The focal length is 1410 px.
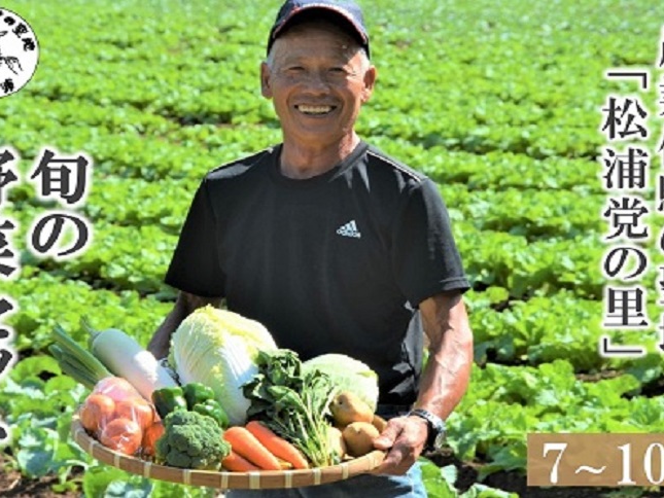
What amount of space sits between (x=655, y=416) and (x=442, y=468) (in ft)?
4.07

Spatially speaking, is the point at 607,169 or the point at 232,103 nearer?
the point at 607,169

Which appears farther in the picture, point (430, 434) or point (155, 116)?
point (155, 116)

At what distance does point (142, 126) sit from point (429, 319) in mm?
15818

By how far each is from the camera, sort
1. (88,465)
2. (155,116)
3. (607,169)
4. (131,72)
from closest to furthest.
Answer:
(88,465), (607,169), (155,116), (131,72)

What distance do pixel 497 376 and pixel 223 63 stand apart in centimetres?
1778

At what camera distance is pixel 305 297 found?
3.61 meters

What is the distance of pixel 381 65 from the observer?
80.4 feet

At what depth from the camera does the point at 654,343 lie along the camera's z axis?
28.3ft

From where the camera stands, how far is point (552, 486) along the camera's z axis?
6.84 m

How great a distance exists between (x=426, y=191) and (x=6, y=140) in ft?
45.5

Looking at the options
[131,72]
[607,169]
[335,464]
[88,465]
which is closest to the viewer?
[335,464]

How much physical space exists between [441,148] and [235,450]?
13286mm

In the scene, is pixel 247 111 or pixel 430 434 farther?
pixel 247 111

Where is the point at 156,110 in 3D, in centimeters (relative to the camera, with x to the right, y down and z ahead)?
(-254, -201, 2047)

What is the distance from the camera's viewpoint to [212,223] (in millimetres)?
3891

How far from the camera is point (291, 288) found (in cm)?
362

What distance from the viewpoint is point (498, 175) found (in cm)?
1453

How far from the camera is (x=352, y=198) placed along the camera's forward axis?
3.59 meters

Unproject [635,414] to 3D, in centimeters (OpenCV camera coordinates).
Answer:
(155, 84, 720)

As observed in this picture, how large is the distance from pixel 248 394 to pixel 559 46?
24568 millimetres

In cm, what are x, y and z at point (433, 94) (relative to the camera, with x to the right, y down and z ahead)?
(150, -228, 2081)

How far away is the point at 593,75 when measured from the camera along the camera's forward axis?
2303cm
